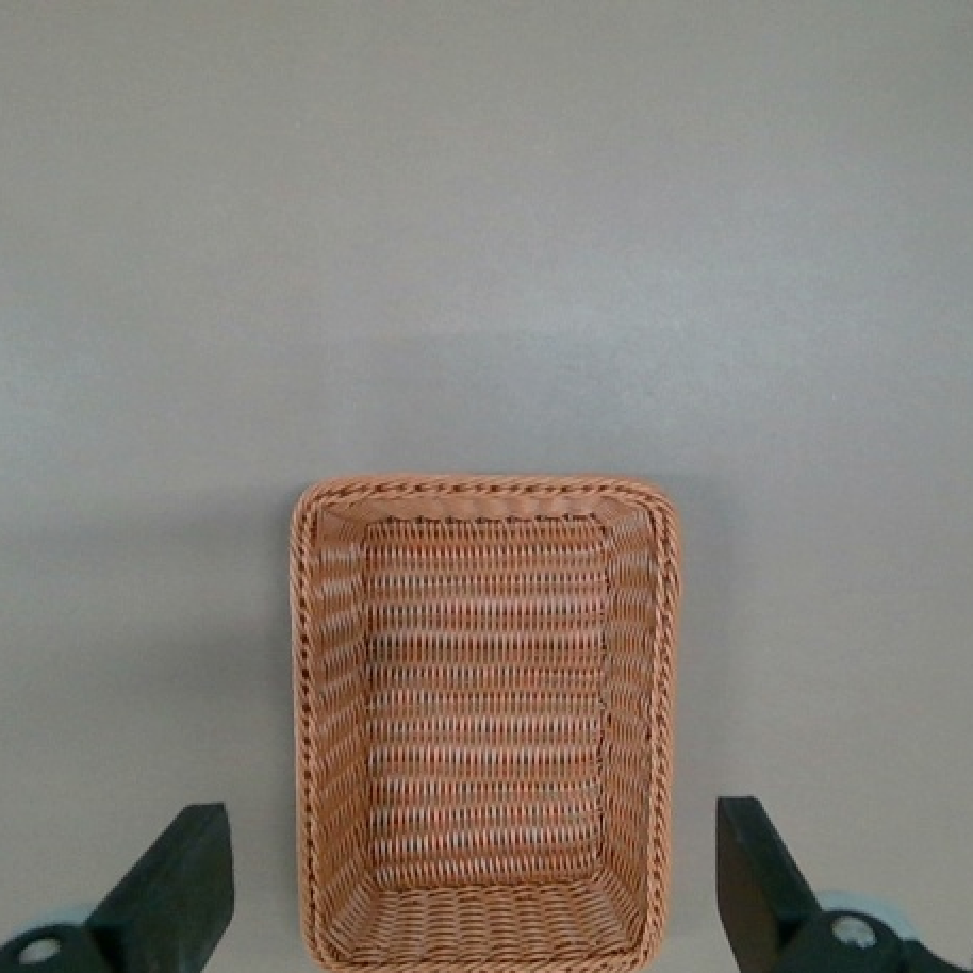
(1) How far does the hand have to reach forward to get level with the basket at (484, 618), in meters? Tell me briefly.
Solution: 0.401 m along the approach axis.
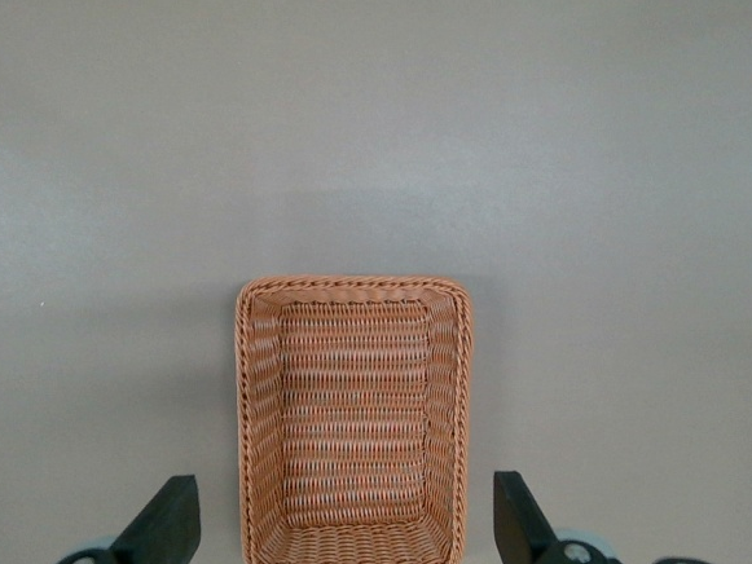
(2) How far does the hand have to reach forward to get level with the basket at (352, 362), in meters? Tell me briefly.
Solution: 0.402 m along the approach axis.
